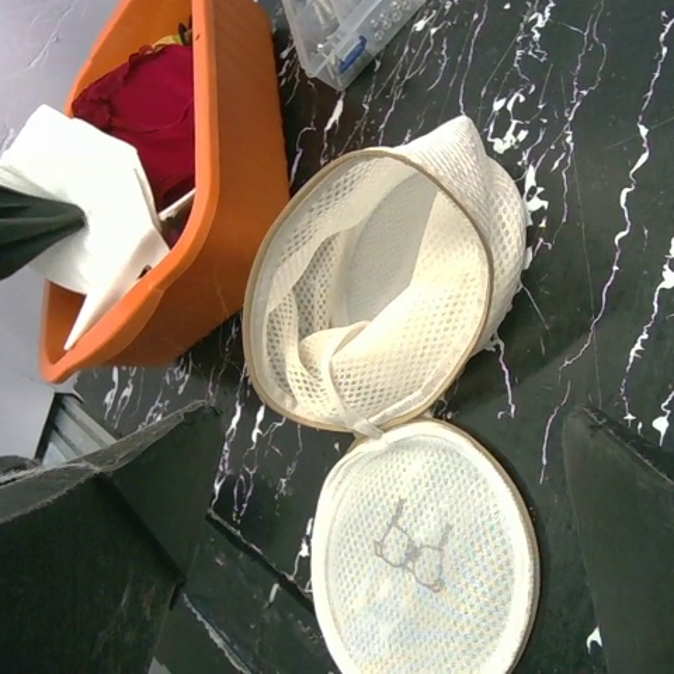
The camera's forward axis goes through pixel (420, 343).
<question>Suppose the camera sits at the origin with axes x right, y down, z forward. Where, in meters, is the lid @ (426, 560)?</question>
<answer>0.003, 0.122, 0.342</answer>
